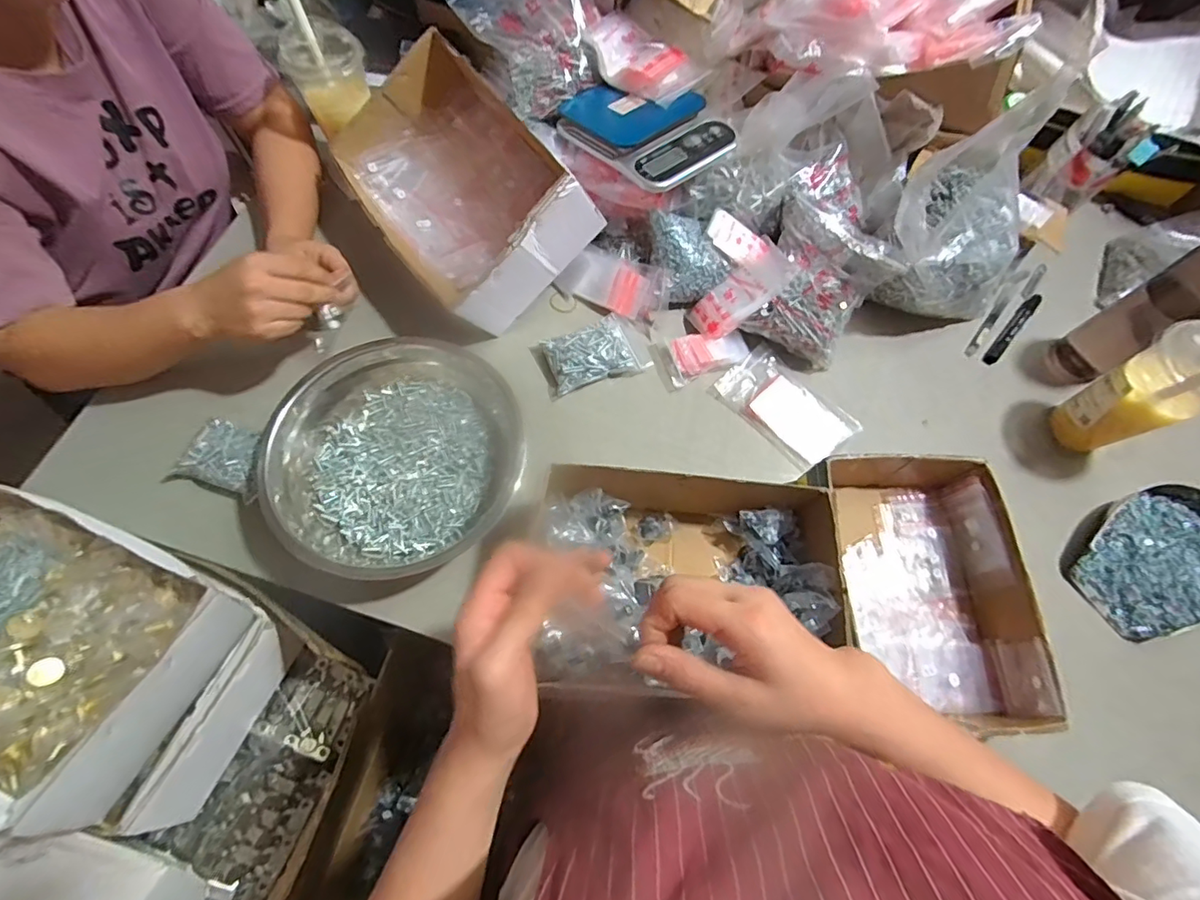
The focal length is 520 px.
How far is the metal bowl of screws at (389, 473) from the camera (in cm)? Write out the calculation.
Opposite edges: (256, 461), (525, 461)
Real size across the view ≈ 28.1 cm
Apparent size = 525 − 256 = 269 px
Depth = focal length × real size ÷ apparent size = 520 × 28.1 ÷ 269 = 54.3 cm
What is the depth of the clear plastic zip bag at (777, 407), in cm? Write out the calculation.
Opposite edges: (732, 366), (835, 450)
Real size across the view ≈ 15.9 cm
Apparent size = √((835 − 732)² + (450 − 366)²) = 133 px
Depth = focal length × real size ÷ apparent size = 520 × 15.9 ÷ 133 = 62.2 cm
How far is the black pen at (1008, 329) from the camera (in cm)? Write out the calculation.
Opposite edges: (1039, 293), (985, 364)
Real size across the view ≈ 11.6 cm
Apparent size = √((1039 − 985)² + (364 − 293)²) = 89 px
Depth = focal length × real size ÷ apparent size = 520 × 11.6 ÷ 89 = 67.8 cm
